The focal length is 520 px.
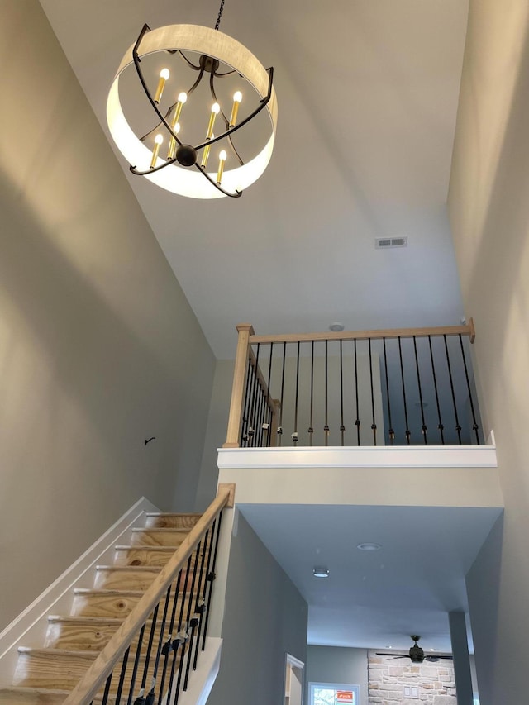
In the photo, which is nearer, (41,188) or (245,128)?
(41,188)

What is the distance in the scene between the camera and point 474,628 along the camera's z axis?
425 centimetres

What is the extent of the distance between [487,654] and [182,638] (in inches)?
98.3

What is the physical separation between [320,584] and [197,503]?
1.75 metres

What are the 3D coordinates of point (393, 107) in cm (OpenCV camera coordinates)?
(100, -188, 398)

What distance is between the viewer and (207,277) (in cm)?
584

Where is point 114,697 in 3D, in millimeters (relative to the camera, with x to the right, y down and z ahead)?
(-752, 1731, 2592)

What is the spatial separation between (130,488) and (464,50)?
4.35 metres

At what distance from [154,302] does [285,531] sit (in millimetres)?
2634

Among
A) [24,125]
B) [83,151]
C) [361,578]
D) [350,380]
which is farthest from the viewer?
[350,380]

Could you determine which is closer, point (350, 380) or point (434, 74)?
point (434, 74)

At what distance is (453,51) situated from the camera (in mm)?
3607

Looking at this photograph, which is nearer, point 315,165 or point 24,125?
point 24,125

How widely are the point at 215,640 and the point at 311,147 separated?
12.2ft

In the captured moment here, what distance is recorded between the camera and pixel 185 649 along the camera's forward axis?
2.79 metres

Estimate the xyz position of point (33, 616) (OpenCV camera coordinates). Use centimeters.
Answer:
(-144, 165, 323)

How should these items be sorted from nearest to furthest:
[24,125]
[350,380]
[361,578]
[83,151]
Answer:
[24,125]
[83,151]
[361,578]
[350,380]

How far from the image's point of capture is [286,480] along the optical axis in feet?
11.5

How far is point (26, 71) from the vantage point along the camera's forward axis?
11.1ft

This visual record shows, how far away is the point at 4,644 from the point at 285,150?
402 centimetres

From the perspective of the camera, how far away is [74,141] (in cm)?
390

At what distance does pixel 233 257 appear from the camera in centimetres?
554

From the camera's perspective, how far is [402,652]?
1009cm
